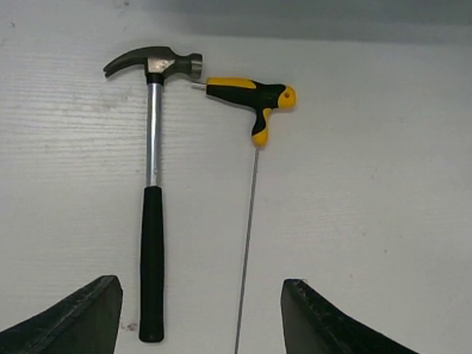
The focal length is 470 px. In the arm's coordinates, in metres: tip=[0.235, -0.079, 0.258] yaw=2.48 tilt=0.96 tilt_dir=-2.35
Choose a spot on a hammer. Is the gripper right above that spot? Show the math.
Hammer: at (160, 62)
Spot straight below the gripper: (167, 272)
Offset right in the image ~ -0.007 m
Offset up in the image ~ 0.172 m
Image right, in the arm's axes = (cos(yaw), sin(yaw)) = (cos(2.48), sin(2.48)) = (-0.789, 0.614)
Image up, in the arm's axes = (-sin(yaw), cos(yaw)) = (-0.614, -0.789)
Move = offset right * image right + offset up * image up = -0.007 * (-0.789, 0.614) + 0.172 * (-0.614, -0.789) = (-0.100, -0.140) m
Goal = tip + move = (0.235, -0.079) + (-0.100, -0.140) = (0.135, -0.219) m
Distance to move = sqrt((-0.100)**2 + (-0.140)**2) = 0.172 m
Lined up (within 0.02 m)? 0.172 >= 0.02, so no
